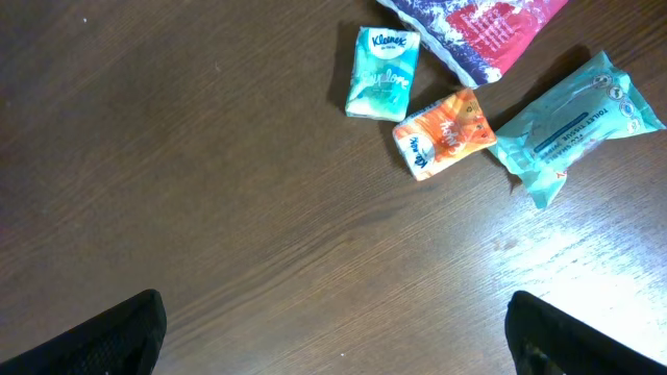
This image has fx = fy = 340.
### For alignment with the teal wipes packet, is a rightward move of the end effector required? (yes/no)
yes

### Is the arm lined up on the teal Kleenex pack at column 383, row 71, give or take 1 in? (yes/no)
no

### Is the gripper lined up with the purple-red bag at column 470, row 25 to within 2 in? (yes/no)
no

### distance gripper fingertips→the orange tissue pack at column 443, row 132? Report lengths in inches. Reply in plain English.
The straight-line distance between the gripper tips and the orange tissue pack at column 443, row 132 is 9.3 in.

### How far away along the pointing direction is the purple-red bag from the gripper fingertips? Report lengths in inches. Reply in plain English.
Measured along the approach axis, the fingertips are short of the purple-red bag by 8.2 in.

